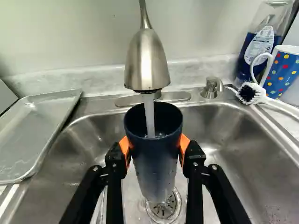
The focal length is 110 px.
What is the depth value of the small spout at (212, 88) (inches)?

14.0

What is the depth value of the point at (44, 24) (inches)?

11.9

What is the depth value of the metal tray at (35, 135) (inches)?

11.9

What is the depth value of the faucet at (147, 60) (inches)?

4.4

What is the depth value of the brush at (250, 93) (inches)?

12.4

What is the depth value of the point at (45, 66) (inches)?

14.7

